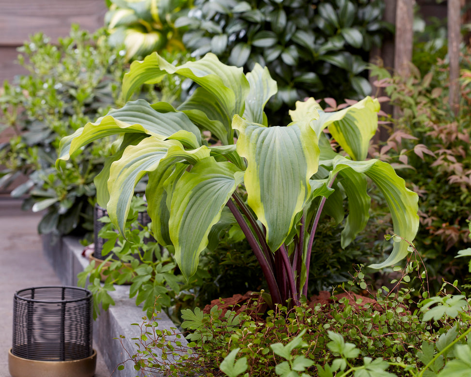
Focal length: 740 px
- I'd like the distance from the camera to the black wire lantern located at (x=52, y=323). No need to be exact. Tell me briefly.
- 1.4m from the camera.
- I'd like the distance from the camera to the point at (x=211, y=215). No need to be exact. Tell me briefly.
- 1.2m from the camera.
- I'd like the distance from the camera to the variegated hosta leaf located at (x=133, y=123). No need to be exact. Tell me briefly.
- 1.3m from the camera.
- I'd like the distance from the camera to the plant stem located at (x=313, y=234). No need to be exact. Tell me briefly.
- 1.3m from the camera.
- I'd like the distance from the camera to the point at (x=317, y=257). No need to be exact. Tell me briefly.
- 1.5m from the camera.
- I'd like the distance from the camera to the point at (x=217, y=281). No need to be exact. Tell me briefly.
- 1.6m from the camera.
